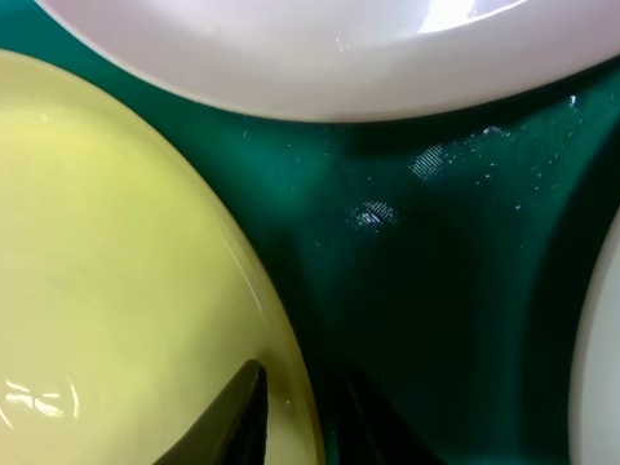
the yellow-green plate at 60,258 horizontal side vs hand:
left
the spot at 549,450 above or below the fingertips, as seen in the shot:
below
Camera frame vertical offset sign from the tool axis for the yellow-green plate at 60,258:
up
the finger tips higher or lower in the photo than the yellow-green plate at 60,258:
lower
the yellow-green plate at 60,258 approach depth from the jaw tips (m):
0.03
